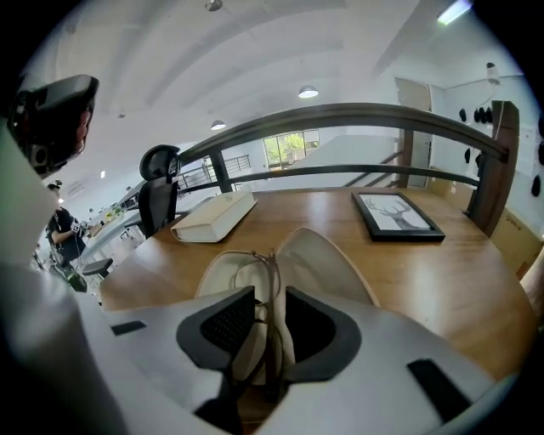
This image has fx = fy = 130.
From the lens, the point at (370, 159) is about 1402 mm away.
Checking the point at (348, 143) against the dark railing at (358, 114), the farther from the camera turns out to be the point at (348, 143).
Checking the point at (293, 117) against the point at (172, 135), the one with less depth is the point at (293, 117).
